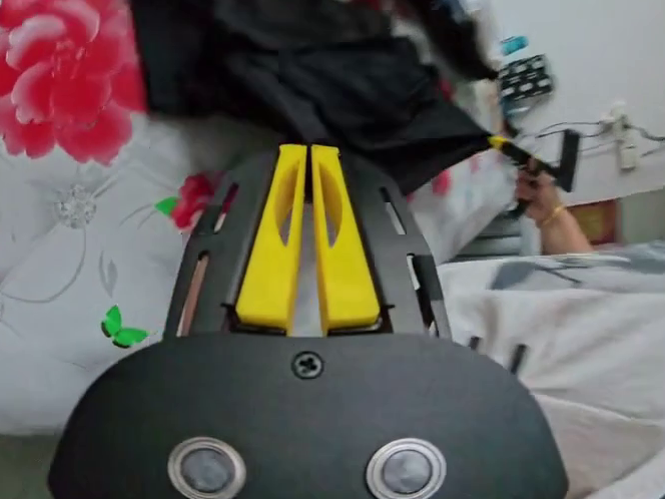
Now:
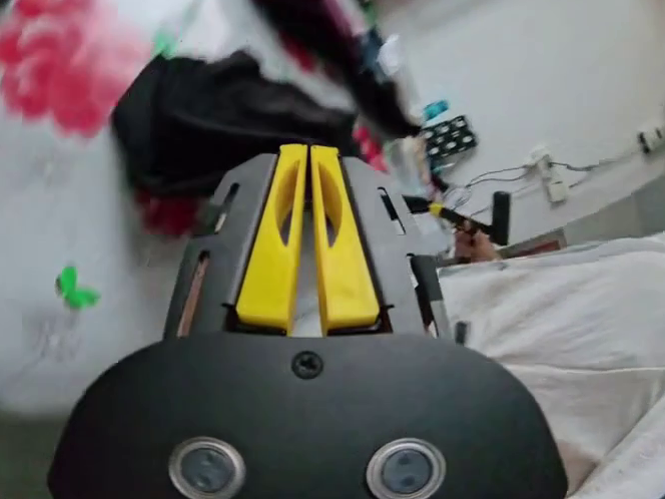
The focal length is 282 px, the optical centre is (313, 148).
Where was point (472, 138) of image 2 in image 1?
[549, 82]
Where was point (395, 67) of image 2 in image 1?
[475, 4]
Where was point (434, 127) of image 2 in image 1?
[510, 65]
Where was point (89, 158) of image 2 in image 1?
[114, 178]
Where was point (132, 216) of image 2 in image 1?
[173, 237]
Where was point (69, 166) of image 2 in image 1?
[93, 196]
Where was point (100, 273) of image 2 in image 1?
[146, 308]
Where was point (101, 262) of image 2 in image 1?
[145, 293]
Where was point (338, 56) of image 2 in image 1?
out of view
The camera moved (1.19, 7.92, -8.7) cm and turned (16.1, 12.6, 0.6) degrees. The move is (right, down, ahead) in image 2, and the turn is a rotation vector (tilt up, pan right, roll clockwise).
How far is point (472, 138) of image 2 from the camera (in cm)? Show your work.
Match in image 1: (549, 82)
Lens distortion: too large to triangulate
Depth by eye ≈ 182.4 cm
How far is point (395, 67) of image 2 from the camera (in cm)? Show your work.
Match in image 1: (475, 4)
Lens distortion: too large to triangulate
Depth by eye ≈ 101.7 cm
